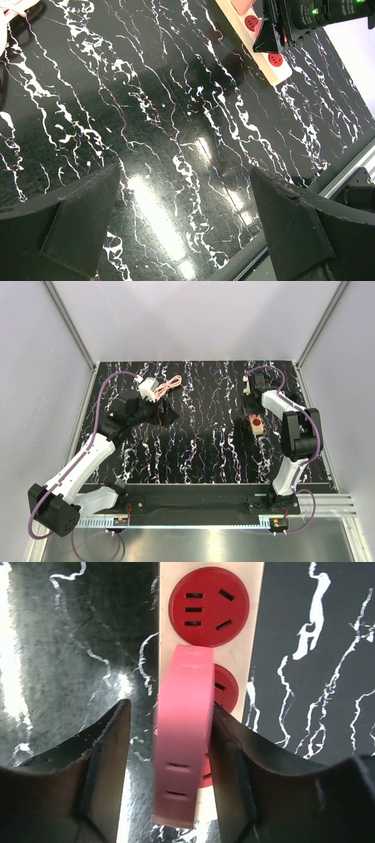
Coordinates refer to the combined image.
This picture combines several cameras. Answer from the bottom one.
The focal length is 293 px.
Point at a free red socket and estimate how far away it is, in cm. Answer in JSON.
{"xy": [209, 606], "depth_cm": 12.9}
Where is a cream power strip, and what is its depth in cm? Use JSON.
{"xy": [168, 577], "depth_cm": 12.8}
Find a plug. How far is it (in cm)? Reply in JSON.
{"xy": [182, 740], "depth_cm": 10.3}
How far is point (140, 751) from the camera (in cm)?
19.9
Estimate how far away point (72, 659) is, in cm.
16.7
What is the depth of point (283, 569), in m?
0.159
